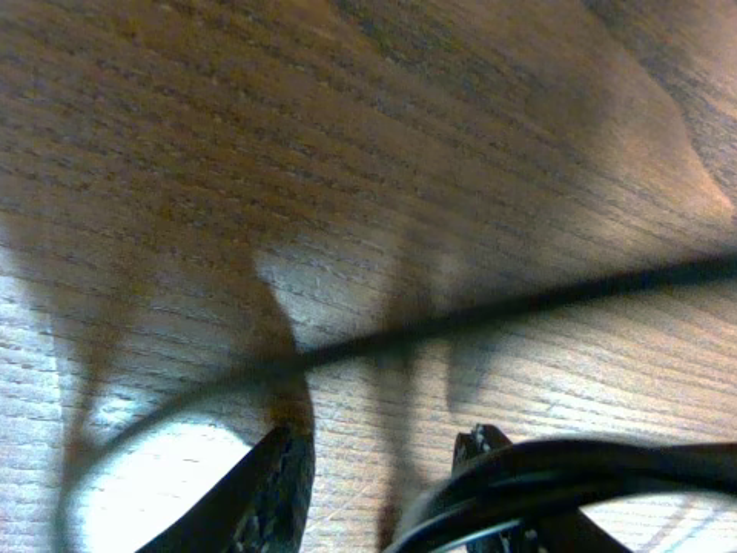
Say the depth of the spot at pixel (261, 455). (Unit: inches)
3.1 inches
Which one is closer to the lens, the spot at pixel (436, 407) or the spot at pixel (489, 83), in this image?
the spot at pixel (489, 83)
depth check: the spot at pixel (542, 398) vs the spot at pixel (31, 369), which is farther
the spot at pixel (542, 398)
